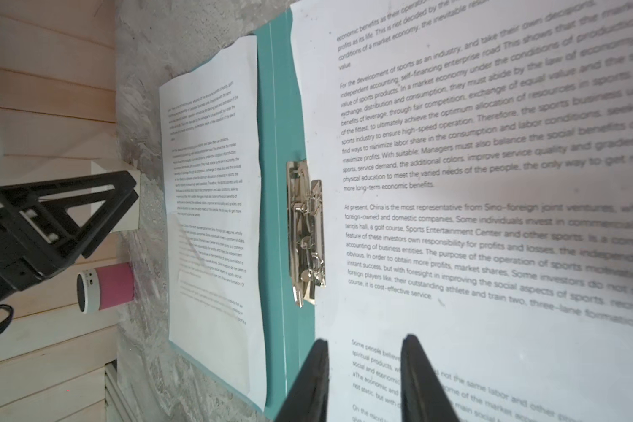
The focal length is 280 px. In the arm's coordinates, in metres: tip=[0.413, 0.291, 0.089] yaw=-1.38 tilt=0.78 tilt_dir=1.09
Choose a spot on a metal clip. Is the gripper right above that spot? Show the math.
Metal clip: pixel (306, 219)
Spot straight below the gripper: (435, 293)
Offset right in the picture: about -0.097 m
Offset up in the picture: about 0.031 m
Picture right, in the arm's axes = (cos(yaw), sin(yaw)) = (cos(-1.38), sin(-1.38)) = (0.190, -0.982)
Picture up, in the arm's axes = (-sin(yaw), cos(yaw)) = (0.982, 0.190)
Move = offset right * picture right + offset up * picture up = -0.097 * (0.190, -0.982) + 0.031 * (0.982, 0.190) = (0.012, 0.101) m
New position = tip + move = (0.413, 0.291) + (0.012, 0.101) = (0.425, 0.392) m
Distance to move = sqrt(0.012^2 + 0.101^2) = 0.102 m
Lined up (within 0.02 m)? 0.102 >= 0.02, so no
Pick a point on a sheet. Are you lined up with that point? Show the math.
Sheet: pixel (210, 140)
Spot straight below the gripper: (435, 293)
Offset right in the picture: about -0.237 m
Offset up in the picture: about 0.099 m
Picture right, in the arm's axes = (cos(yaw), sin(yaw)) = (cos(-1.38), sin(-1.38)) = (0.190, -0.982)
Picture up, in the arm's axes = (-sin(yaw), cos(yaw)) = (0.982, 0.190)
Move = offset right * picture right + offset up * picture up = -0.237 * (0.190, -0.982) + 0.099 * (0.982, 0.190) = (0.052, 0.252) m
New position = tip + move = (0.413, 0.291) + (0.052, 0.252) = (0.465, 0.543) m
Distance to move = sqrt(0.052^2 + 0.252^2) = 0.257 m
Lined up (within 0.02 m)? 0.257 >= 0.02, so no
